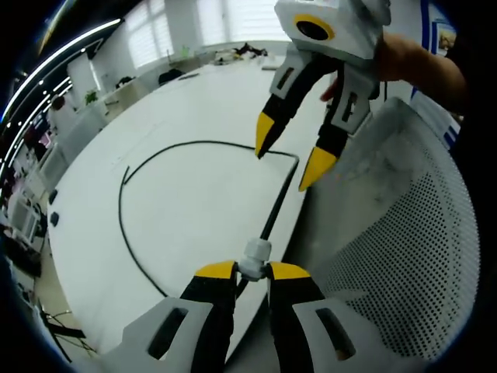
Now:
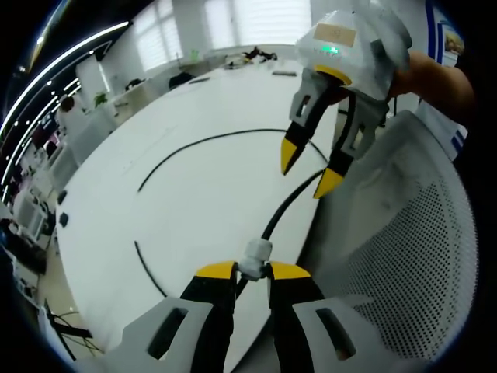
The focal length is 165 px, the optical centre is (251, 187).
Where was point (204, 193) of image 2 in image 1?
[192, 189]
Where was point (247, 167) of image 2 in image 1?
[234, 162]
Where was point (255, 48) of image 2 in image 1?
[246, 44]
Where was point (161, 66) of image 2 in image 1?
[151, 63]
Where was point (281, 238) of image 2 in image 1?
hidden
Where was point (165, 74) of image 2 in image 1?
[156, 72]
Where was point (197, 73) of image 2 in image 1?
[187, 69]
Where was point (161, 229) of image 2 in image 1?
[150, 226]
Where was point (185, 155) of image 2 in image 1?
[173, 151]
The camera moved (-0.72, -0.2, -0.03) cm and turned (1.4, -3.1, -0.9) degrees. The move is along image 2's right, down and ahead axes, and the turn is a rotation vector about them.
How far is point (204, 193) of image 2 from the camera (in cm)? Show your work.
Match in image 1: (192, 189)
Lens distortion: small
Without the rotation = (192, 189) rotated by (-1.4, 3.1, 0.9) degrees = (202, 192)
Disparity in x = 202 − 204 = -2 px, too small to triangulate
Depth by eye ≈ 35.3 cm
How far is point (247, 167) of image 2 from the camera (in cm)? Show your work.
Match in image 1: (234, 162)
Lens distortion: small
Without the rotation = (234, 162) rotated by (-1.4, 3.1, 0.9) degrees = (243, 166)
Disparity in x = 243 − 247 = -4 px, too small to triangulate
Depth by eye ≈ 38.7 cm
